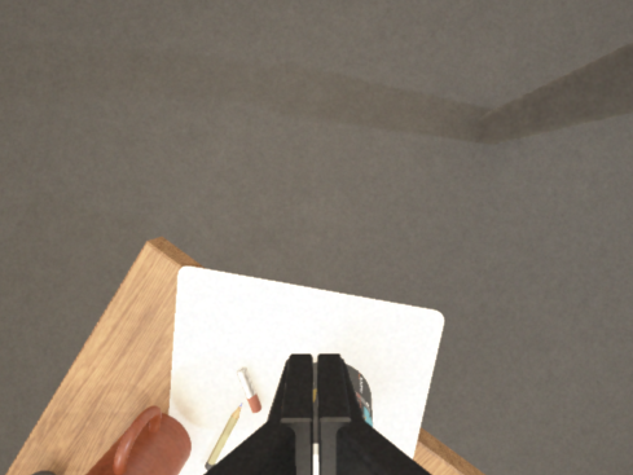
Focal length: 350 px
Input: What's the front-to-back distance from the battery at <249, 390> to point <284, 185>, relative to the camera?
Output: 73.1 centimeters
Input: From the camera, how far is the pencil at <223, 438>?
Output: 34.2 centimeters
Input: Which is nearer to the camera, would you say: point <155, 34> or the mug at <146, 454>?
Output: the mug at <146, 454>
Input: please estimate depth for point <64, 196>
Output: 115.4 centimeters
Input: At what distance from the camera does point <9, 295> appear?
Output: 125.0 centimeters
